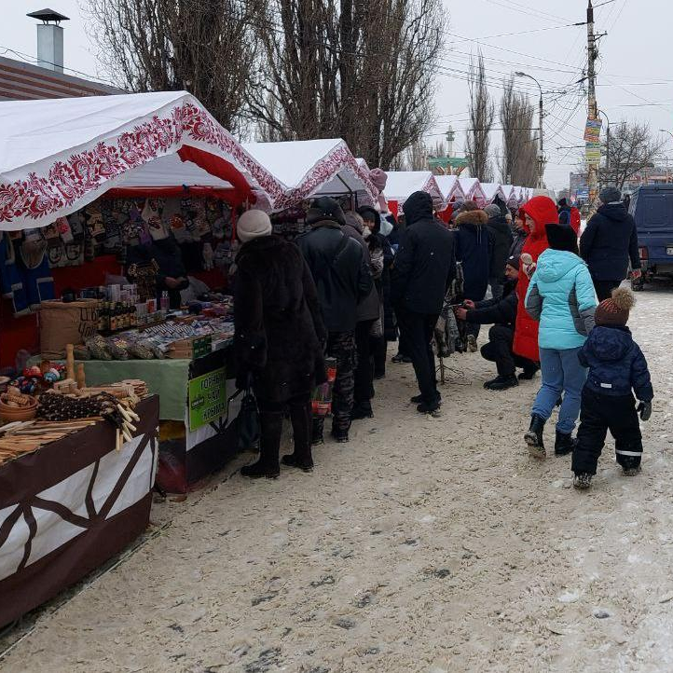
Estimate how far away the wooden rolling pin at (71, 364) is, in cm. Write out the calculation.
Opposite edges: (70, 343), (70, 379)
True size: about 22.5 cm
Apparent size = 379 - 343 = 36 px
Focal length: about 750 px
Depth = focal length * true size / apparent size = 750 * 22.5 / 36 = 468.8 cm
